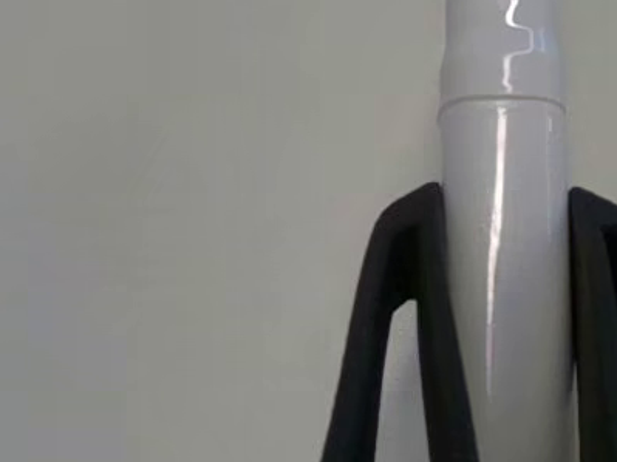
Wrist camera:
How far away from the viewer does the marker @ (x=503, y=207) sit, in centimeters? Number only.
11.6
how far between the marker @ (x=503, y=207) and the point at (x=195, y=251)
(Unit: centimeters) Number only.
7.3
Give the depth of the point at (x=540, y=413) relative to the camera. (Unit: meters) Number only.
0.109
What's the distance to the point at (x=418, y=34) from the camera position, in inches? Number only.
7.1
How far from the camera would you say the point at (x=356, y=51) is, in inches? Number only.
7.1
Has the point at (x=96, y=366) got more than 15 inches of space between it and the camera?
no
